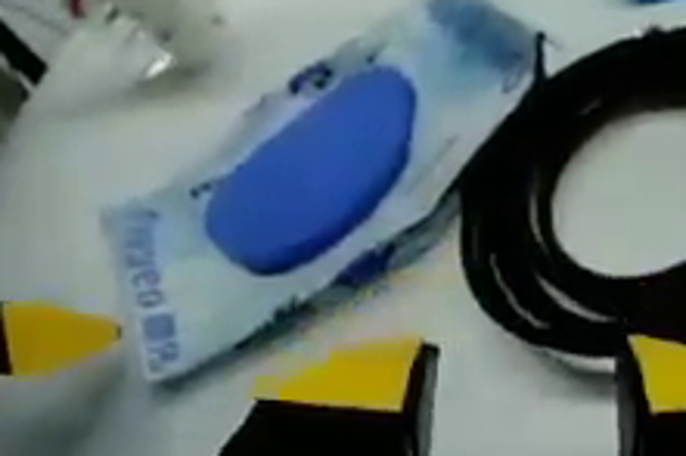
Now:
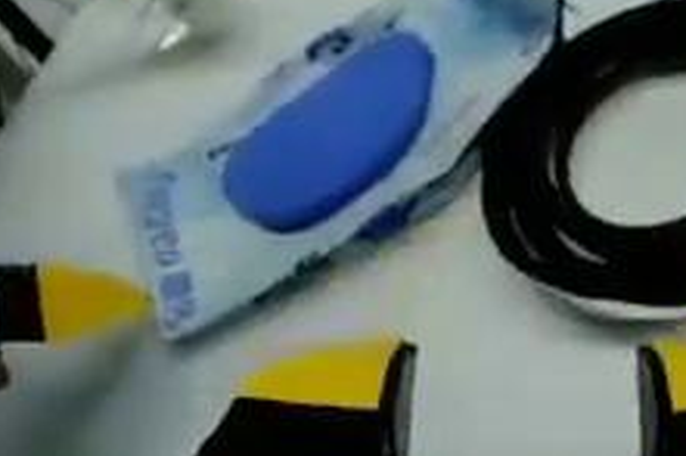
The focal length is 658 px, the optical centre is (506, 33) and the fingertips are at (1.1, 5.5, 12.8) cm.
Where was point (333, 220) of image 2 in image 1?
[314, 264]
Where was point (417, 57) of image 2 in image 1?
[398, 92]
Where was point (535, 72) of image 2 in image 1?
[516, 111]
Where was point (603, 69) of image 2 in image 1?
[589, 106]
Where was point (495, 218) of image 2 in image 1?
[474, 267]
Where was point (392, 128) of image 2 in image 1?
[375, 167]
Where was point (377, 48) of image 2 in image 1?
[358, 82]
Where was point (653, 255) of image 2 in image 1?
[640, 307]
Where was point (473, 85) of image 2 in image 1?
[454, 124]
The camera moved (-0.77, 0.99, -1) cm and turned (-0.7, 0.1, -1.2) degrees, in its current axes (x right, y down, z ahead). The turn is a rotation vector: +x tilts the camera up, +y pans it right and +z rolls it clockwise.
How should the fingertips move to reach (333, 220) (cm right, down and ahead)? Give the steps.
Same point in image 1: (314, 264)
Lens distortion: too large to triangulate
Depth: about 23.5 cm
Right of the camera: about -6.5 cm
Down from the camera: about 7.1 cm
From the fingertips = (right, down, depth) - fingertips = (-6.5, 7.1, 23.5) - (1.1, 5.5, 12.8) = (-7.6, 1.6, 10.7) cm
Would the fingertips close on that exact spot? no
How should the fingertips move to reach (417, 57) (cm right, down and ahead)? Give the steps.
Same point in image 1: (398, 92)
Lens distortion: small
Corrected for the turn = (398, 92) rotated by (0.7, -0.1, 1.2) degrees = (396, 82)
Parallax in y = 82 - 57 = 25 px
Pixels from centre = 82 - 33 = 49 px
Depth = (focal length * move down - pixels from centre * move ahead) / parallax = (658 * 0.99 - 49 * (-1)) / 25 = (651.42 - (-49)) / 25 = 700.42 / 25 = 28.0 cm
Right of the camera = (x - centre x) * depth / focal length = (417 - 506) * 28.0 / 658 = -3.8 cm
Down from the camera = (y - centre y) * depth / focal length = (57 - 33) * 28.0 / 658 = 1.0 cm
From the fingertips = (right, down, depth) - fingertips = (-3.8, 1.0, 28.0) - (1.1, 5.5, 12.8) = (-4.9, -4.5, 15.2) cm
Would the fingertips close on that exact spot? no
